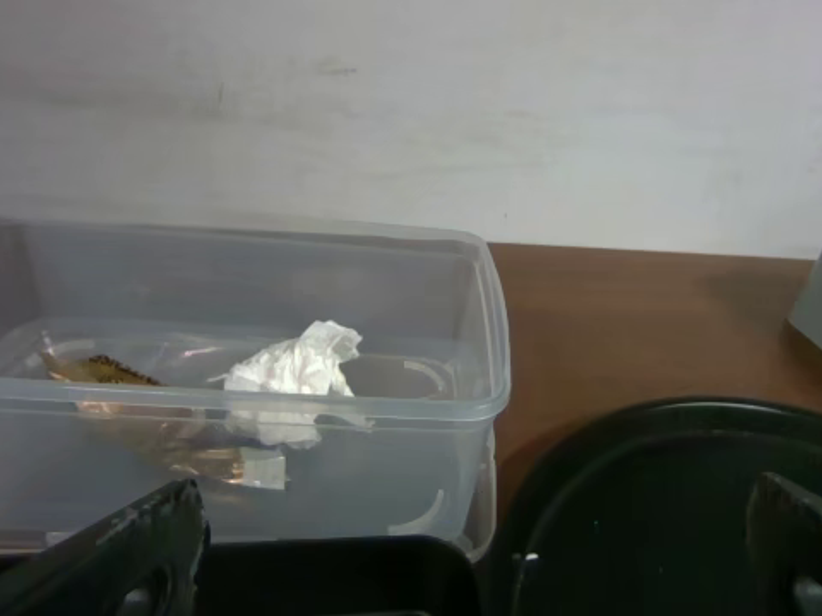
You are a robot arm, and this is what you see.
**How far ahead of the fingertips is the tissue near (295, 367), measured along the gripper's pointing direction? No need to be exact. Reply in plain English.**
20 cm in the pointing direction.

**Test item: indicate whether the tissue near (295, 367) is located left or right of the gripper. Reply in plain English.**
I'm going with left.

